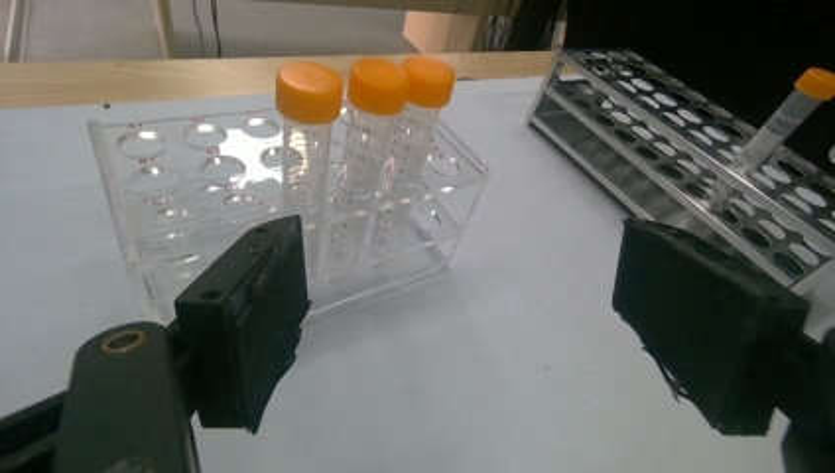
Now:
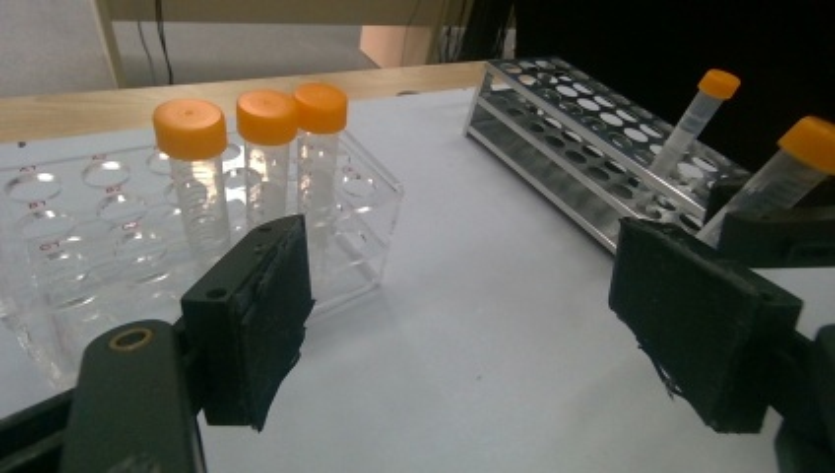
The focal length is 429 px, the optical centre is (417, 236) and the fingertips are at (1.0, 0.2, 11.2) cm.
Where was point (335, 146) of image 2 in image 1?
[433, 122]
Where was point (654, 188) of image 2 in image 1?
[734, 188]
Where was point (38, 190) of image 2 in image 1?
[145, 147]
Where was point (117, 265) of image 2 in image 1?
[220, 224]
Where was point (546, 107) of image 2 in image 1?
[621, 99]
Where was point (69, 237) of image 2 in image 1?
[176, 194]
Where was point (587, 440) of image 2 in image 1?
[656, 439]
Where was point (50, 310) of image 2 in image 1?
[162, 263]
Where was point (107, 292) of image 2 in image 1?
[210, 251]
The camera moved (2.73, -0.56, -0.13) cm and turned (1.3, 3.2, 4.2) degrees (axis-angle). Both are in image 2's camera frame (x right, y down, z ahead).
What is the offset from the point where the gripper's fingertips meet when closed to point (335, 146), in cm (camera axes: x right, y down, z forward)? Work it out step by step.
Same point in image 1: (433, 122)
Lens distortion: small
Corrected for the turn = (433, 122) rotated by (-1.3, -3.2, -4.2) degrees = (401, 132)
Disparity in x = 401 - 335 = 66 px
Pixels from centre = 401 - 417 = -16 px
Depth = (focal length · move right - pixels from centre · move ahead) / disparity = (429 · 2.73 - (-16) · (-0.13)) / 66 = (1171.17 - 2.08) / 66 = 1169.09 / 66 = 17.7 cm
Right of the camera = (x - centre x) · depth / focal length = (335 - 417) · 17.7 / 429 = -3.4 cm
Down from the camera = (y - centre y) · depth / focal length = (146 - 236) · 17.7 / 429 = -3.7 cm
From the fingertips = (right, down, depth) - fingertips = (-3.4, -3.7, 17.7) - (1.0, 0.2, 11.2) = (-4.4, -3.9, 6.5) cm
If I closed now, would that point be between the fingertips? no
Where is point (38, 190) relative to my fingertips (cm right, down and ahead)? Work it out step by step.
Same point in image 1: (145, 147)
Lens distortion: small
Corrected for the turn = (145, 147) rotated by (-1.3, -3.2, -4.2) degrees = (106, 176)
Disparity in x = 106 - 38 = 68 px
Pixels from centre = 106 - 417 = -311 px
Depth = (focal length · move right - pixels from centre · move ahead) / disparity = (429 · 2.73 - (-311) · (-0.13)) / 68 = (1171.17 - 40.43) / 68 = 1130.74 / 68 = 16.6 cm
Right of the camera = (x - centre x) · depth / focal length = (38 - 417) · 16.6 / 429 = -14.7 cm
Down from the camera = (y - centre y) · depth / focal length = (190 - 236) · 16.6 / 429 = -1.8 cm
From the fingertips = (right, down, depth) - fingertips = (-14.7, -1.8, 16.6) - (1.0, 0.2, 11.2) = (-15.7, -2.0, 5.4) cm
If I closed now, would that point be between the fingertips? no
